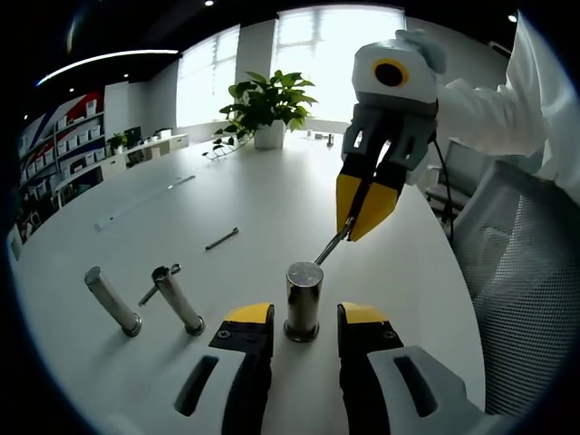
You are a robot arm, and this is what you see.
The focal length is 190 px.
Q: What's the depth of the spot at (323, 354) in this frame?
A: about 0.113 m
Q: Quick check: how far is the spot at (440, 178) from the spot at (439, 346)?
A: about 2.044 m
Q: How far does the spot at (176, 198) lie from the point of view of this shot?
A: about 0.321 m
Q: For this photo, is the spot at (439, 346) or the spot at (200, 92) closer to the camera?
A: the spot at (439, 346)
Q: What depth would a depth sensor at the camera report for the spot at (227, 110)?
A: about 0.641 m
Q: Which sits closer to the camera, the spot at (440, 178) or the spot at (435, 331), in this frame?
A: the spot at (435, 331)
